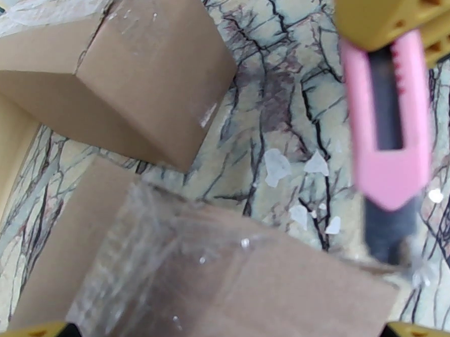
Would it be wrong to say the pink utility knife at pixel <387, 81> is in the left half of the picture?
Yes
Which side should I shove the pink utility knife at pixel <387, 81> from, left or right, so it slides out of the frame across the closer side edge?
Left
